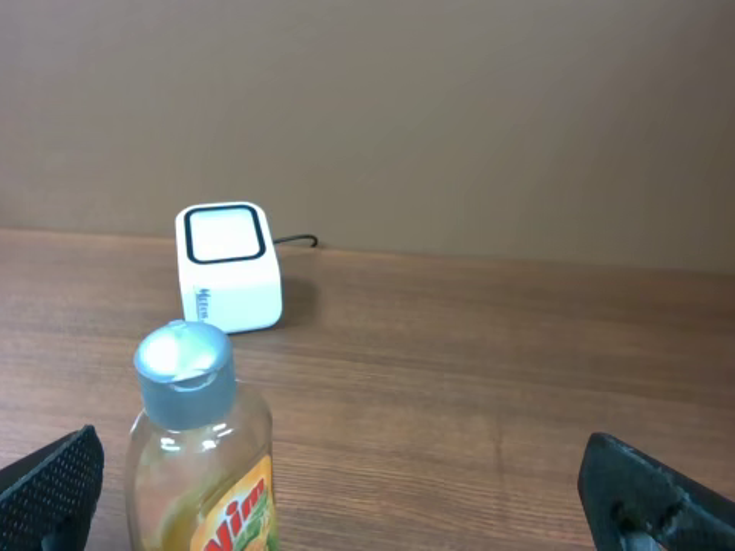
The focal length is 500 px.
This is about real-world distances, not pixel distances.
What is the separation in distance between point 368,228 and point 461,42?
0.231 metres

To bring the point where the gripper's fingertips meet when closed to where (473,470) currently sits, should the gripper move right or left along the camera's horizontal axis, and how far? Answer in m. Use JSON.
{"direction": "right", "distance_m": 0.074}

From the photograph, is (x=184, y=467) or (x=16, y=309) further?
(x=16, y=309)

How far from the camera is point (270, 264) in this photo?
0.456 m

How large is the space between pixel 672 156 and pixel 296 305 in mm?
432

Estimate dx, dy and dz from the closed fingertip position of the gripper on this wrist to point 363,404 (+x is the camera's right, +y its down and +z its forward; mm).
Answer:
(2, 64, 283)

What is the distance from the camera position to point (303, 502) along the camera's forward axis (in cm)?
29.7

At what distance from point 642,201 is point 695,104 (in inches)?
4.23

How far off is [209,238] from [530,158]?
35.8cm

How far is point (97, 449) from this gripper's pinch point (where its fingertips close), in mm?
46

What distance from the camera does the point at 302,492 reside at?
0.305 m

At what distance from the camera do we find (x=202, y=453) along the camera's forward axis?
160mm

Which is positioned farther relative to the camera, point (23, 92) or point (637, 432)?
point (23, 92)

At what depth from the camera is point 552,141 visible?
21.63 inches

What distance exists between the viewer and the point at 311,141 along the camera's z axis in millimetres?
575

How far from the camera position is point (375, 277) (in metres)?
0.569

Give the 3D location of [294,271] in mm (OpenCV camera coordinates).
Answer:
(-85, -4, 574)

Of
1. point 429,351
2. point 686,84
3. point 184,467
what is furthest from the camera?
point 686,84

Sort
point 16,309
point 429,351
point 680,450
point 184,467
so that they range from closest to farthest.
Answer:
point 184,467, point 680,450, point 429,351, point 16,309

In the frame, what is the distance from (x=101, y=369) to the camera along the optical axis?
0.401 metres

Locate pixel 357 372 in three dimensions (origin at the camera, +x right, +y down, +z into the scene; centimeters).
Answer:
(-0.9, 8.0, 41.2)

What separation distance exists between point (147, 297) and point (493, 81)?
428mm

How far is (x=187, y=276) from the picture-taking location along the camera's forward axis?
17.03 inches

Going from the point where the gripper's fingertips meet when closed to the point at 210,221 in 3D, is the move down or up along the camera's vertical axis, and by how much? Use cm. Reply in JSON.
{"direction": "up", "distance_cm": 8.9}

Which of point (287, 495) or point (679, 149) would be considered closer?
point (287, 495)

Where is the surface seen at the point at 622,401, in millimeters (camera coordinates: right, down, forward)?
(197, 98, 393)
